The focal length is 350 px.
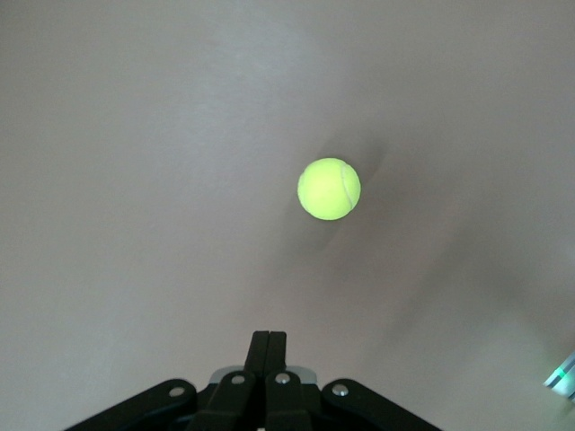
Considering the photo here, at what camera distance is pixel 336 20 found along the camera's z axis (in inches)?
13.57

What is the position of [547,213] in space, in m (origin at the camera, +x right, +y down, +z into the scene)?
(0.301, -0.007, 0.404)

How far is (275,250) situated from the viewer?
15.84 inches

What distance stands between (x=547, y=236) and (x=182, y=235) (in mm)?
429

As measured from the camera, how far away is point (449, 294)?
425 mm

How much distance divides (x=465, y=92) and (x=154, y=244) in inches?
14.95

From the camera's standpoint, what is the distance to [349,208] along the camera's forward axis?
355 millimetres

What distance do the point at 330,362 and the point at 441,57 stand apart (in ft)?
1.227

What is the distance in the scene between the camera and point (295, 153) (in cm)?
37.7

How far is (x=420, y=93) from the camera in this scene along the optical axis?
366mm

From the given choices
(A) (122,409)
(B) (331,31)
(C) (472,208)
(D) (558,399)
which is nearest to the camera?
(A) (122,409)

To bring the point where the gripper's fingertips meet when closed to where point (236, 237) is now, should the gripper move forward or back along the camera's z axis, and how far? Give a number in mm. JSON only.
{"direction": "forward", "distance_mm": 233}

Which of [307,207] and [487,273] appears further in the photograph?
[487,273]

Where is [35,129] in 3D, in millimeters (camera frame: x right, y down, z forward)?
(-265, -93, 359)

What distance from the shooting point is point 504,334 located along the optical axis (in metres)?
0.441

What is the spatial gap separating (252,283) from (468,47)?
346 millimetres

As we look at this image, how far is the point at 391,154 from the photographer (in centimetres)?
38.1

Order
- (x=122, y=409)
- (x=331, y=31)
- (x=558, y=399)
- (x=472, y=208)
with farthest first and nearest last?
(x=558, y=399), (x=472, y=208), (x=331, y=31), (x=122, y=409)

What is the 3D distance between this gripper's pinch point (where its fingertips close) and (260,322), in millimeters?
268

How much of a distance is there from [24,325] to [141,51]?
0.346 meters

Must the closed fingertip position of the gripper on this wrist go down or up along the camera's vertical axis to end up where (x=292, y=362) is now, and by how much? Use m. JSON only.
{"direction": "down", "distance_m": 0.118}

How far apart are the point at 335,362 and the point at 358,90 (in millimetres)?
327

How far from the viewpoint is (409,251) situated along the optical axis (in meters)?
0.410

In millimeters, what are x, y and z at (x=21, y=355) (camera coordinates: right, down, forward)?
(-328, 166, 421)

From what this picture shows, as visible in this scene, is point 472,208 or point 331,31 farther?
point 472,208

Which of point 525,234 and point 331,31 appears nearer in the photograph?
point 331,31

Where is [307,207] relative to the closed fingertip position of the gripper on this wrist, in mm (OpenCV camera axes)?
(28, -74, 190)
